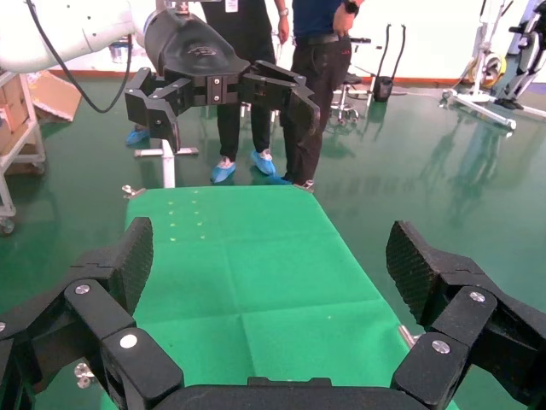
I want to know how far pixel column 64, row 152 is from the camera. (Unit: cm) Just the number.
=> 275.2
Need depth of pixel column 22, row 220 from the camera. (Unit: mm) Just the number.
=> 2001
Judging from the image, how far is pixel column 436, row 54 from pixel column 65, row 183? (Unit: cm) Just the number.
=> 471.6
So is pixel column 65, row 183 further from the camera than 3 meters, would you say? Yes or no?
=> No
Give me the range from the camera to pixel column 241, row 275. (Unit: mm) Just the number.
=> 902
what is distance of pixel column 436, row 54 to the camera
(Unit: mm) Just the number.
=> 4974
